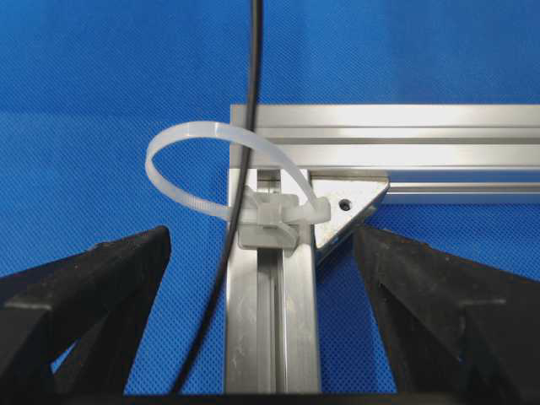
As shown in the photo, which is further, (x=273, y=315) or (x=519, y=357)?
(x=273, y=315)

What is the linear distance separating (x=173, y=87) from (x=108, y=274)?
0.149 metres

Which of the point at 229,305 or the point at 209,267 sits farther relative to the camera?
the point at 209,267

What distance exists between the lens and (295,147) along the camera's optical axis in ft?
0.647

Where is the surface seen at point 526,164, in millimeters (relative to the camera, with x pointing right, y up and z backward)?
(92, 16, -194)

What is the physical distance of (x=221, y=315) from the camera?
0.645 feet

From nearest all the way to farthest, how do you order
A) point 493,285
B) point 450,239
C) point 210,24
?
point 493,285 → point 450,239 → point 210,24

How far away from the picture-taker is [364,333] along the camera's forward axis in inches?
7.67

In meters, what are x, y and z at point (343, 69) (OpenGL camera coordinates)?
(0.035, 0.064, -0.250)

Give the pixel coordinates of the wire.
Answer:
(242,176)

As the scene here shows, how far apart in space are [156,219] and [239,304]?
6.2cm

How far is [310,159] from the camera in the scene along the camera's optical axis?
19.5 cm

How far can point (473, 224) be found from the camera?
0.705ft

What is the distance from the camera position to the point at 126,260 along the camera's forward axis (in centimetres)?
12.0

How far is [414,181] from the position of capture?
0.201 metres

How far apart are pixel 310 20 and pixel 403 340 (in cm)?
18.5

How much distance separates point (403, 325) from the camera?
127 mm

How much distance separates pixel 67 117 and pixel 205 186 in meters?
0.069
